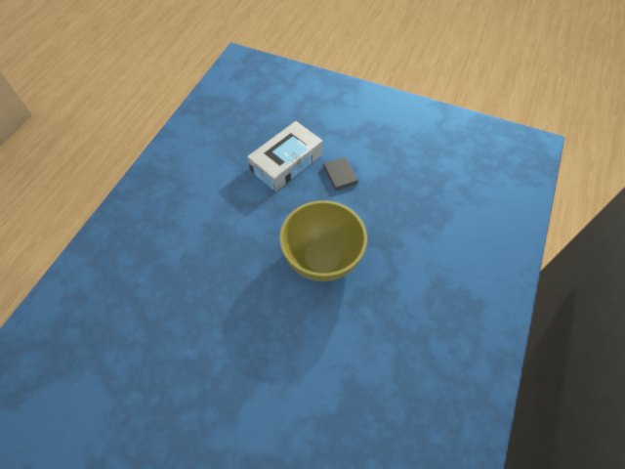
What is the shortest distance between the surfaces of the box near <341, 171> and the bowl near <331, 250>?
7.9 cm
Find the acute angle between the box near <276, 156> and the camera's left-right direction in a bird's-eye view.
46 degrees
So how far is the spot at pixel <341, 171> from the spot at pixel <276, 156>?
12.3 cm
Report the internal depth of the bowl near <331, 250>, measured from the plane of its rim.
6.6 cm
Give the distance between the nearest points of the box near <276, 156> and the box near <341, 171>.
2.3 cm
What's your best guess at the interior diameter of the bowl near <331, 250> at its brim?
12.7 cm
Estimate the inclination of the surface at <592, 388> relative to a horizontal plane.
90 degrees
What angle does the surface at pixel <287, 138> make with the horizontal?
0 degrees
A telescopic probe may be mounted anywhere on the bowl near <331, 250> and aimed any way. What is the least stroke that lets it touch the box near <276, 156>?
9.3 cm
